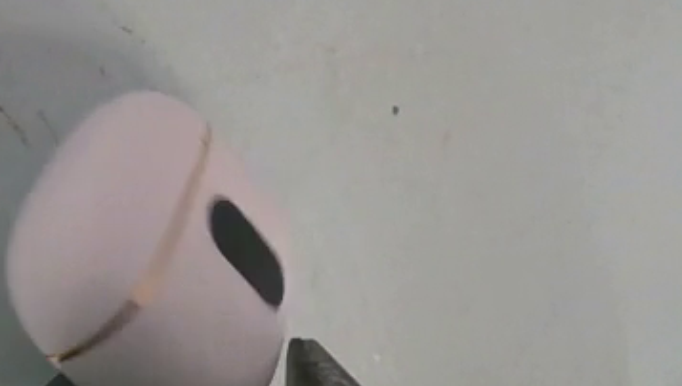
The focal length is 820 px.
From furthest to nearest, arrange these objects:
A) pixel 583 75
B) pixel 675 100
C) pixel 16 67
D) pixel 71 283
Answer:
pixel 675 100 > pixel 583 75 > pixel 16 67 > pixel 71 283

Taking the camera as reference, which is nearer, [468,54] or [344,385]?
[344,385]

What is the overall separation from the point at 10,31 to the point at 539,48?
0.443 feet

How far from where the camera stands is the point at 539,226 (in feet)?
0.76

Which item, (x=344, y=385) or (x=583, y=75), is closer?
(x=344, y=385)

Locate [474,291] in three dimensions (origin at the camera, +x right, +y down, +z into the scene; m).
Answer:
(0.033, 0.026, 0.219)

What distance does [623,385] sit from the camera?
0.943 feet

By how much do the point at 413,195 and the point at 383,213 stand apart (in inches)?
0.40

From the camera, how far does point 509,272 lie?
0.23 meters

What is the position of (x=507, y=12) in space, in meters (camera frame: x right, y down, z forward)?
(0.037, -0.042, 0.203)

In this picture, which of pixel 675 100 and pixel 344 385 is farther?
pixel 675 100

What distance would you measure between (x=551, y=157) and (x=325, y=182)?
0.260 ft

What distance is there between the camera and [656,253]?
280 millimetres

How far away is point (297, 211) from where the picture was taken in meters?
0.17

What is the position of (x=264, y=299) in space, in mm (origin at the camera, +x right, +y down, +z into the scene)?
(-11, 15, 113)

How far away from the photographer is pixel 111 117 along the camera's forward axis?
114 millimetres

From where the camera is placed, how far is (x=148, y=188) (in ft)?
0.35

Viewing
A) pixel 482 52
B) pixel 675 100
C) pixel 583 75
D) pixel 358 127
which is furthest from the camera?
pixel 675 100

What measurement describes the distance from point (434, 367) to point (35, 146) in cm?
12.4

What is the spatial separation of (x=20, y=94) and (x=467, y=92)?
10.9cm

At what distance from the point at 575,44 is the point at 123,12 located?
0.13m

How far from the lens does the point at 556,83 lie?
0.731 feet

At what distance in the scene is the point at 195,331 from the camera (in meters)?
0.10
